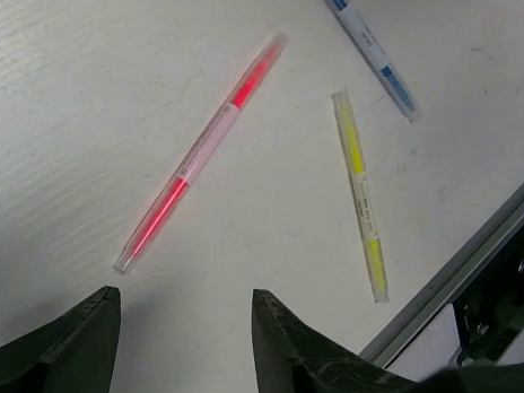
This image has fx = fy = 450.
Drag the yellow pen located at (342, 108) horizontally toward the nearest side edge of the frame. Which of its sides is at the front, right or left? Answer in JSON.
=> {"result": "right"}
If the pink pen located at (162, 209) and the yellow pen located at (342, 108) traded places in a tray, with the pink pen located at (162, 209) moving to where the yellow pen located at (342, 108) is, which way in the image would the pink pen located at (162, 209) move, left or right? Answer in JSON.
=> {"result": "right"}
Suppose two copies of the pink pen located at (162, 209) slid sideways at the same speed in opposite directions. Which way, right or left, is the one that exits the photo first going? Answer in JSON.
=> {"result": "left"}
